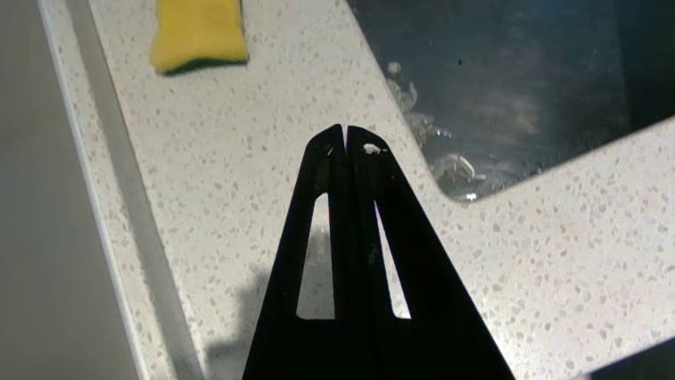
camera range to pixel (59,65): 30.7 cm
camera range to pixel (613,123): 54.3 cm
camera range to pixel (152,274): 29.0 cm
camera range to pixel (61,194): 26.9 cm
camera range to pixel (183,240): 32.2 cm
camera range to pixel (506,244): 31.0 cm
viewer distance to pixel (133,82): 35.0 cm
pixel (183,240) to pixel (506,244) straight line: 17.5 cm
